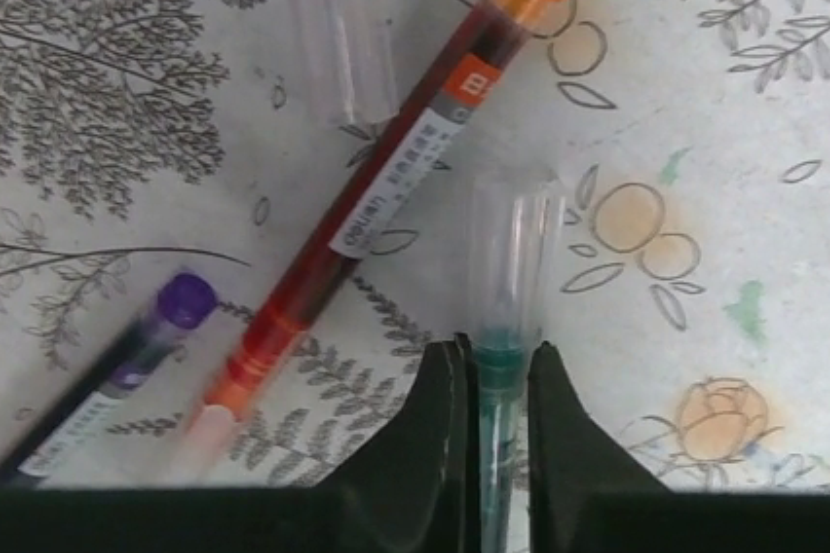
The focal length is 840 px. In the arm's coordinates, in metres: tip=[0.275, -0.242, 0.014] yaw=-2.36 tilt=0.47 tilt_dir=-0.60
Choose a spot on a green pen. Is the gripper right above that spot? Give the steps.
Green pen: at (515, 191)
Going straight down, the gripper lands at: (506, 342)
Gap right in the image ≈ 0.002 m
Gap up in the image ≈ 0.029 m
Image right, in the arm's axes = (cos(yaw), sin(yaw)) = (cos(-2.36), sin(-2.36)) = (-0.710, -0.704)
Image up, in the arm's axes = (-sin(yaw), cos(yaw)) = (0.704, -0.710)
Move = gap right · image right + gap up · image up = 0.002 · (-0.710, -0.704) + 0.029 · (0.704, -0.710) = (0.019, -0.022) m
Goal = tip + move = (0.275, -0.242) + (0.019, -0.022) = (0.294, -0.264) m
Length of the move = √(0.019² + (-0.022)²) = 0.029 m
Lined up (within 0.02 m)? 0.029 ≥ 0.02, so no
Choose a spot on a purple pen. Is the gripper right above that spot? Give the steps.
Purple pen: at (182, 306)
Going straight down, the gripper lands at: (506, 342)
Gap right in the image ≈ -0.057 m
Gap up in the image ≈ 0.008 m
Image right, in the arm's axes = (cos(yaw), sin(yaw)) = (cos(-2.36), sin(-2.36)) = (-0.710, -0.704)
Image up, in the arm's axes = (-sin(yaw), cos(yaw)) = (0.704, -0.710)
Move = gap right · image right + gap up · image up = -0.057 · (-0.710, -0.704) + 0.008 · (0.704, -0.710) = (0.046, 0.034) m
Goal = tip + move = (0.275, -0.242) + (0.046, 0.034) = (0.321, -0.208) m
Length of the move = √(0.046² + 0.034²) = 0.057 m
Lined up (within 0.02 m)? 0.057 ≥ 0.02, so no
